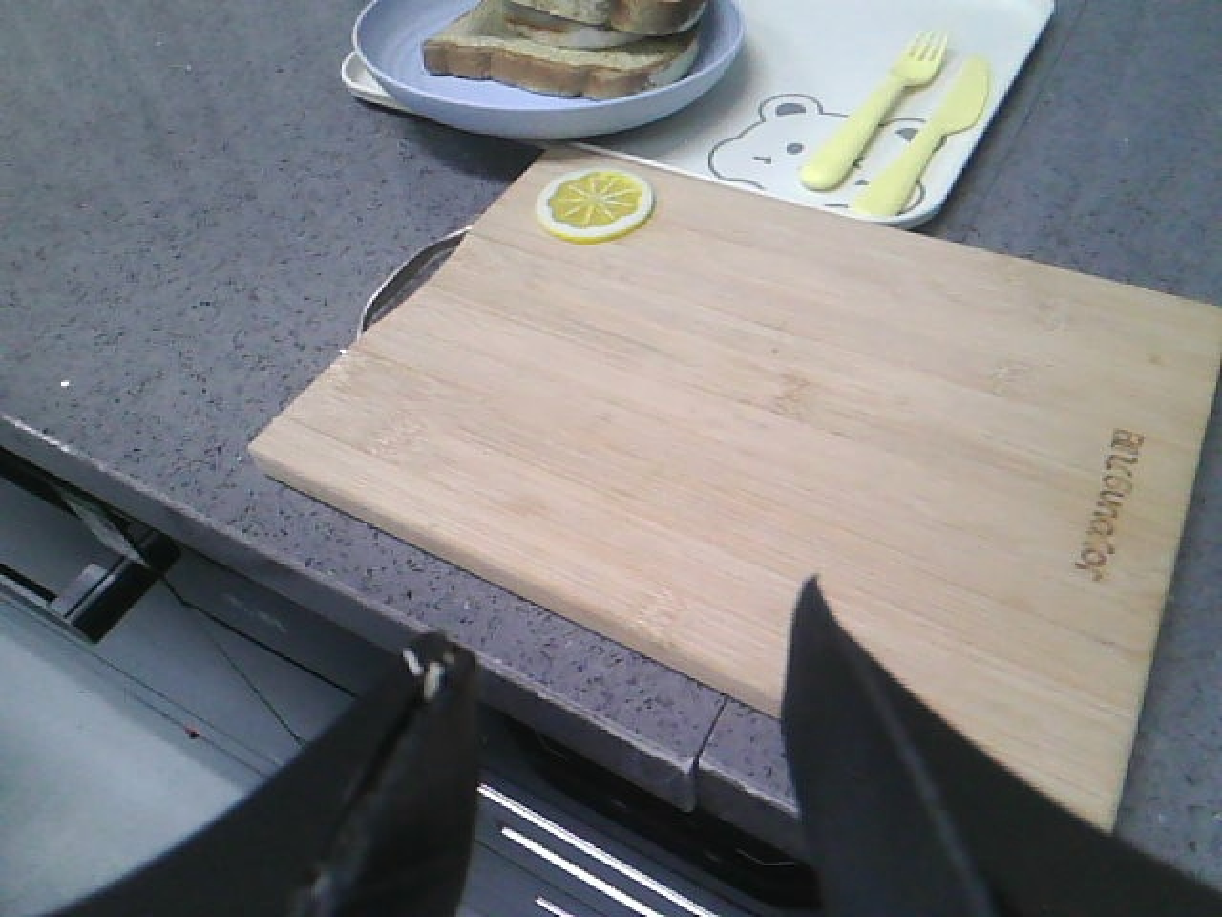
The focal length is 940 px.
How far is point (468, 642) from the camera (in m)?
0.107
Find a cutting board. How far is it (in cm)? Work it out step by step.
Location: (764, 402)
Edge pixels: (336, 362), (1170, 570)
Size in pixels = √((1170 - 336)² + (570 - 362)²) = 860 px
Physical size ≈ 32.7 cm
Depth = focal length · physical size / size in pixels = 940 · 32.7 / 860 = 35.7 cm
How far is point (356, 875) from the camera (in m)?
0.067
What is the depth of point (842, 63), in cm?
56.2
